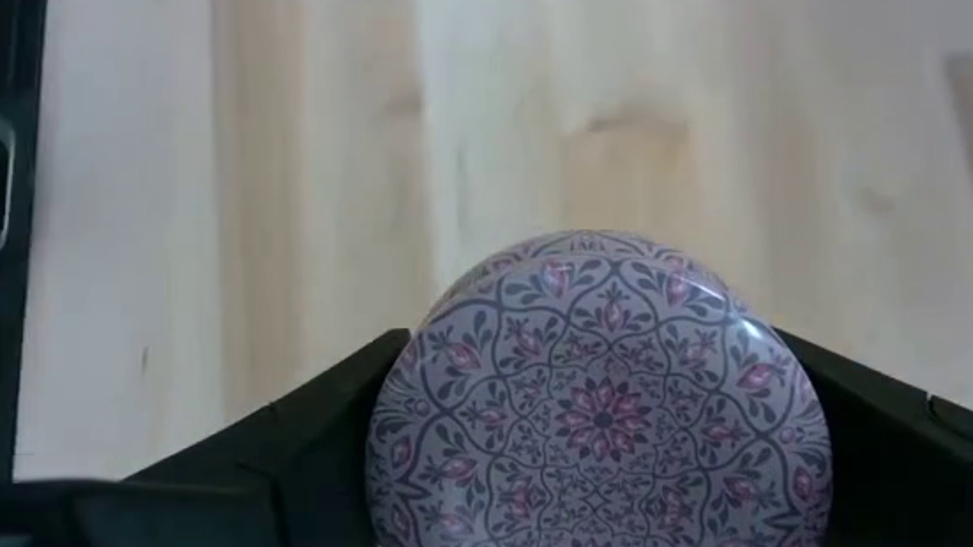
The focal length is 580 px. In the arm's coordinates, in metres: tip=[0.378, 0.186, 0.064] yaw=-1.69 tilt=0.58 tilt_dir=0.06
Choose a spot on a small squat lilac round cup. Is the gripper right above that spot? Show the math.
Small squat lilac round cup: pixel (599, 410)
Where the gripper would land: (595, 358)
Offset right in the image ≈ 0.001 m
Offset up in the image ≈ -0.008 m
Image right, in the arm's axes = (cos(yaw), sin(yaw)) = (cos(-1.69), sin(-1.69)) = (-0.119, -0.993)
Image up, in the arm's axes = (-sin(yaw), cos(yaw)) = (0.993, -0.119)
Move = offset right * image right + offset up * image up = 0.001 * (-0.119, -0.993) + (-0.008) * (0.993, -0.119) = (-0.008, 0.000) m
Target = tip + move = (0.378, 0.186) + (-0.008, 0.000) = (0.370, 0.186) m
Length of the move = sqrt((-0.008)^2 + 0.000^2) = 0.008 m
Lined up (within 0.02 m)? 0.008 < 0.02, so yes
